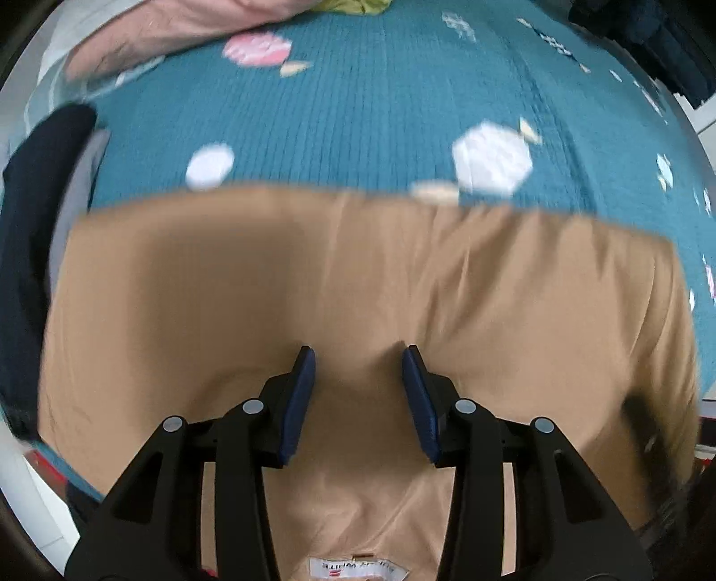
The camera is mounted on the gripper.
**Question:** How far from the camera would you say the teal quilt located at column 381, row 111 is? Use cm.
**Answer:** approximately 20.0 cm

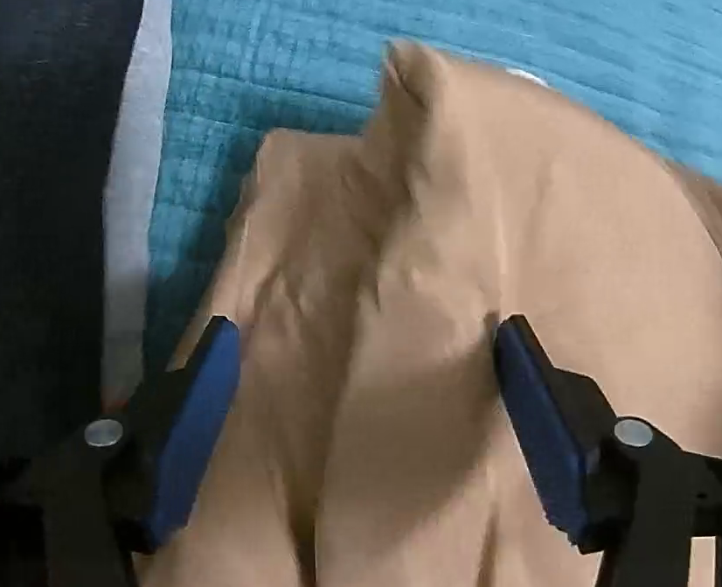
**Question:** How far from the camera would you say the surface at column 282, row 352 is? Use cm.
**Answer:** approximately 12.8 cm

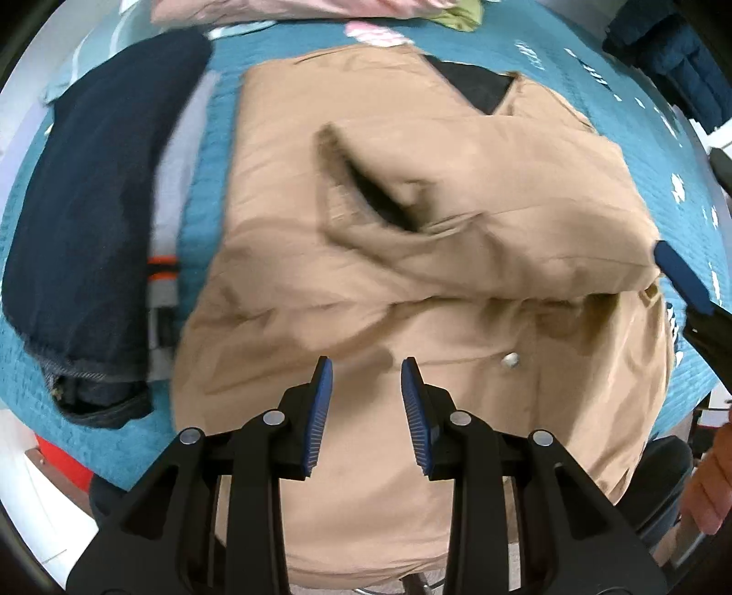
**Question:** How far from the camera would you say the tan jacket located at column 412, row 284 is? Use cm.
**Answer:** approximately 16.2 cm

